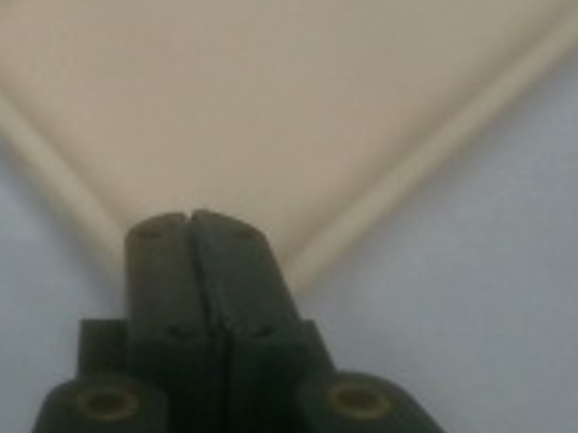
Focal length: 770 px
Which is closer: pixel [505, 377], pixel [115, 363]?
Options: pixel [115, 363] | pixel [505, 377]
pixel [115, 363]
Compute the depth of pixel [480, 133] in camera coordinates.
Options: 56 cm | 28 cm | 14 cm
14 cm
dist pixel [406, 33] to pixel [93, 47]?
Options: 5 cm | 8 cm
5 cm
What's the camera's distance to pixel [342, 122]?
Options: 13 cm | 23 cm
13 cm
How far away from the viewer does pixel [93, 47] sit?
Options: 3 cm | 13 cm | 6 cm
13 cm
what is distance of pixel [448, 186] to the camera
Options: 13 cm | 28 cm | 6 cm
13 cm
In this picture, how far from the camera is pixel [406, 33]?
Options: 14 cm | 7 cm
14 cm
